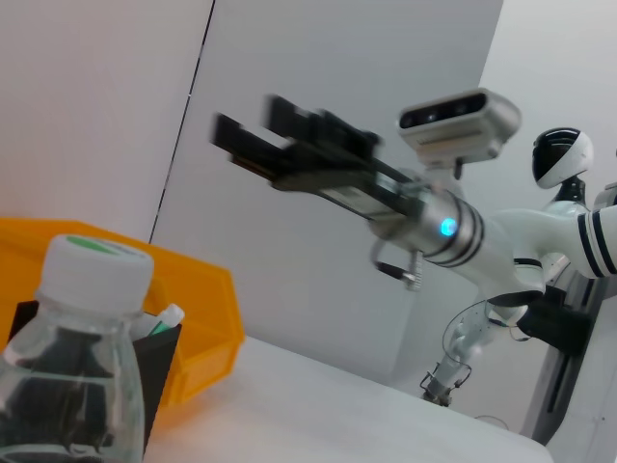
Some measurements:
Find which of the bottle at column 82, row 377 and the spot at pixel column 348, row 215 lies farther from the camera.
The spot at pixel column 348, row 215.
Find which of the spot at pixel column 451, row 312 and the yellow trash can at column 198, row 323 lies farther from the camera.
The spot at pixel column 451, row 312.
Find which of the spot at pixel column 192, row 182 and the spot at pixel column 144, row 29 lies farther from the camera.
The spot at pixel column 192, row 182.
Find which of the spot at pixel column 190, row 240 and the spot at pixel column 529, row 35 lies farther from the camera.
The spot at pixel column 529, row 35.
